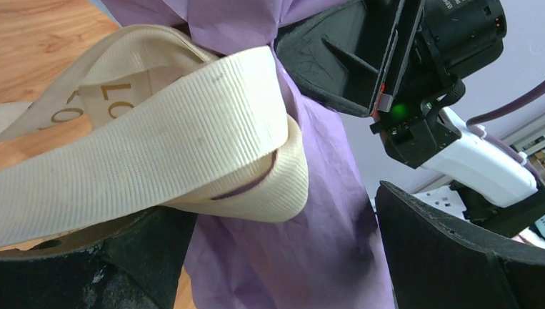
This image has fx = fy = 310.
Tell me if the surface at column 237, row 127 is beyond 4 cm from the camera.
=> Yes.
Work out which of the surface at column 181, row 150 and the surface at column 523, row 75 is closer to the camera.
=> The surface at column 181, row 150.
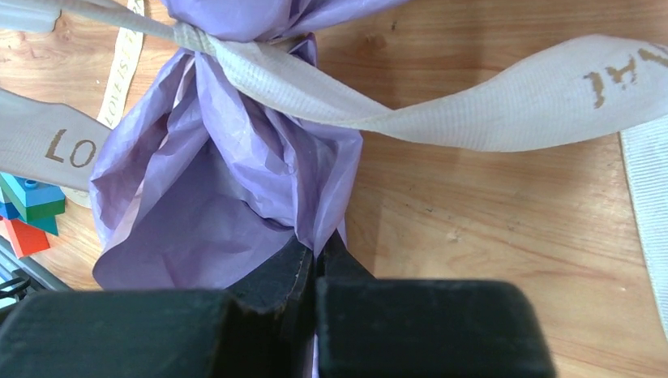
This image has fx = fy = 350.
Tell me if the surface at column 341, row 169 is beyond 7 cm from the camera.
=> Yes.
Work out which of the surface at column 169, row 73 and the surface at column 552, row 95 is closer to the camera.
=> The surface at column 552, row 95.
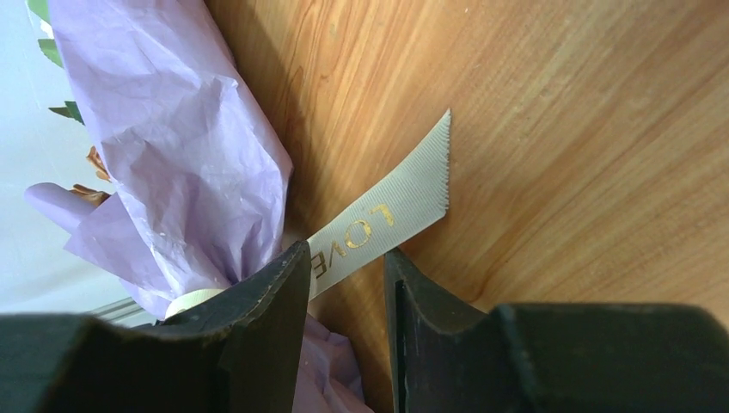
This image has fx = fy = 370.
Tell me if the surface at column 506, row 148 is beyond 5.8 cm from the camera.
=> Yes.
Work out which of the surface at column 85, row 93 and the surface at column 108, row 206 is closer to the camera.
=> The surface at column 85, row 93.
